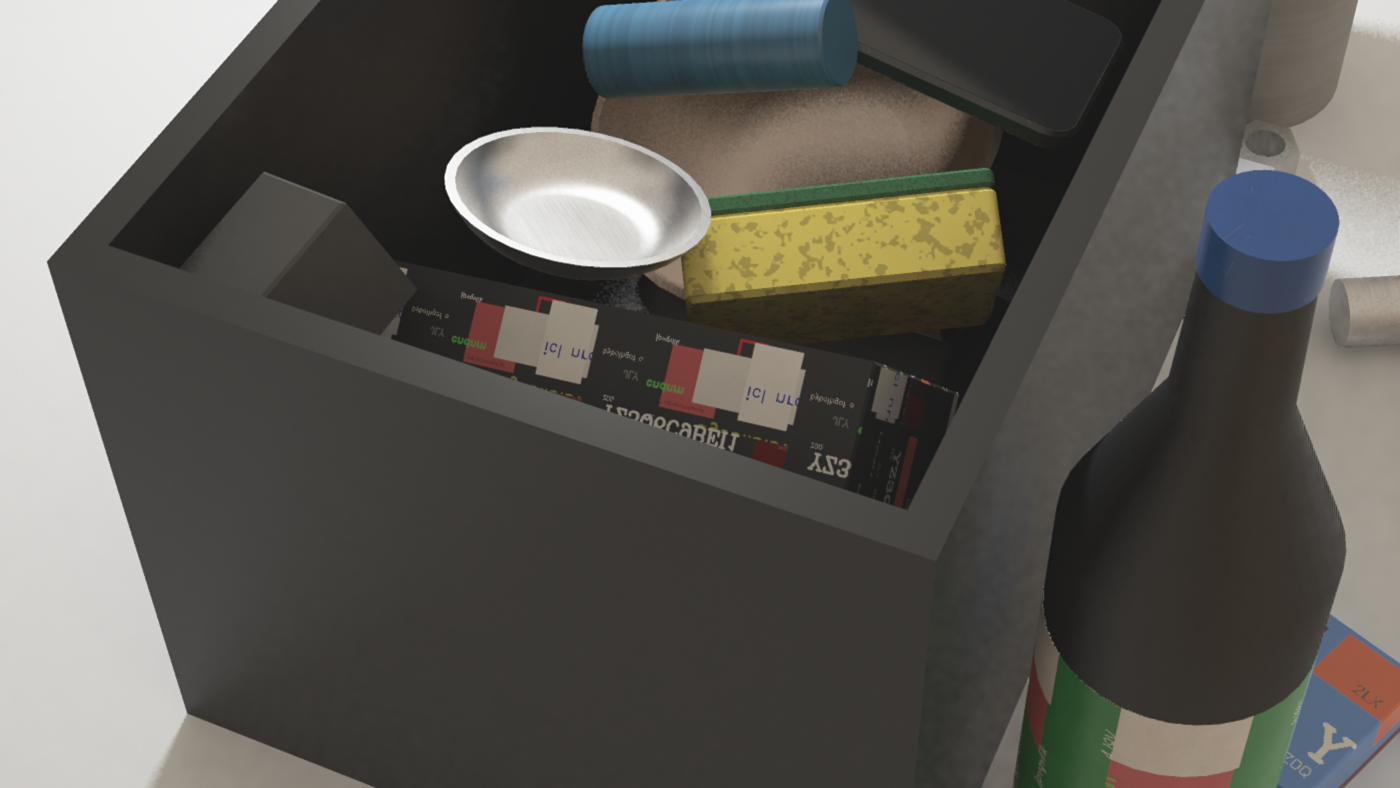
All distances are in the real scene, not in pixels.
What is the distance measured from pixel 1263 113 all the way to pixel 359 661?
0.47 meters

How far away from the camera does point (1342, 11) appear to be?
0.97m

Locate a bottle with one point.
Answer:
[1198, 532]

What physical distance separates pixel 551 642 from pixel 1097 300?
189 mm

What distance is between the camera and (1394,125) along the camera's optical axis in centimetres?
100.6

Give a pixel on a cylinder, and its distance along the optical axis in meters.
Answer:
[719, 47], 0.786 meters

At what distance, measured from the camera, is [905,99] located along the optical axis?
2.929 ft

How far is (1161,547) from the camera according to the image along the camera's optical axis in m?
0.59

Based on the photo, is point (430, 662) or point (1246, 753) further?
point (430, 662)

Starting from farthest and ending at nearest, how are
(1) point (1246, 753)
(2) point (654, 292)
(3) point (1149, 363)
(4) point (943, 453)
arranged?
(2) point (654, 292)
(3) point (1149, 363)
(1) point (1246, 753)
(4) point (943, 453)

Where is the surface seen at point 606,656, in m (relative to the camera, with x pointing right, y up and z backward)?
(-0.027, -0.075, -0.672)

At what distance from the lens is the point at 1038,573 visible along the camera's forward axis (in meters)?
0.76

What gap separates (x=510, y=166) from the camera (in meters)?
0.76

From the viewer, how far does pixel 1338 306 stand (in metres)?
0.92

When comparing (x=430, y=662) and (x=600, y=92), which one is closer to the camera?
(x=430, y=662)

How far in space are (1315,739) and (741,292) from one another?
23.7 cm

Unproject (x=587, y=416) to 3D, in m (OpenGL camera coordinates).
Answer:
(-0.029, -0.006, -0.610)

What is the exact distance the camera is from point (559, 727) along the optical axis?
712 mm

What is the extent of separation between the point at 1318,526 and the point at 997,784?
22.2 cm
